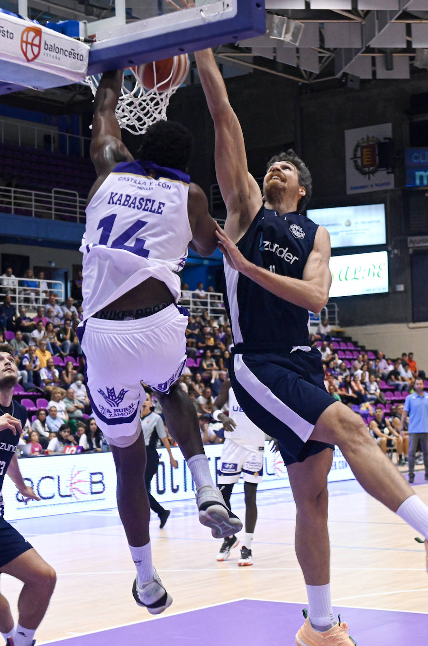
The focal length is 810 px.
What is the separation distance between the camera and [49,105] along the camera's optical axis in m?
28.7

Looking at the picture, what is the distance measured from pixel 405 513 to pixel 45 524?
8667 mm

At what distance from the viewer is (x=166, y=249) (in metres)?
3.65

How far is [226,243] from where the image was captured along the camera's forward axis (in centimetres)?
386

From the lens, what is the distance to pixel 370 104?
27.4 meters

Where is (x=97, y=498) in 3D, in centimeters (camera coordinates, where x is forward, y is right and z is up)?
(1256, -180, -271)

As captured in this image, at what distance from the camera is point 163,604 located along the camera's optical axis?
12.9ft

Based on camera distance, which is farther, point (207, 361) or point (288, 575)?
point (207, 361)

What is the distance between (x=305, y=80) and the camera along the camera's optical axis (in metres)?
26.6

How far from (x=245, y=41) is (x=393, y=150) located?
10177 millimetres

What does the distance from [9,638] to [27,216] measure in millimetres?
17741

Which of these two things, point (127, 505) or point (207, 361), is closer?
point (127, 505)

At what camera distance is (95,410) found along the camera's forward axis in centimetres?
379

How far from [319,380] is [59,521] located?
8.35m

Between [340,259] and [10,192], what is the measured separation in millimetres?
11078

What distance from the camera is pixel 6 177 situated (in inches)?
942

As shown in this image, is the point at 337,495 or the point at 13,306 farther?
the point at 13,306

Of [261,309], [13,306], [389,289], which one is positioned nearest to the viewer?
[261,309]

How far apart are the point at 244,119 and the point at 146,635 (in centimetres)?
2541

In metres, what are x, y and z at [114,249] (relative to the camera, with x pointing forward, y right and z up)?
(3.57, -0.43, 0.32)

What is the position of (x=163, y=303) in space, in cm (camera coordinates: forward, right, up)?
(370, -23, 9)

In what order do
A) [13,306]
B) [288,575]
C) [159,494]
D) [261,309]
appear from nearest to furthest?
[261,309] < [288,575] < [159,494] < [13,306]

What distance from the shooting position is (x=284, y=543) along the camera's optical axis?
31.4ft
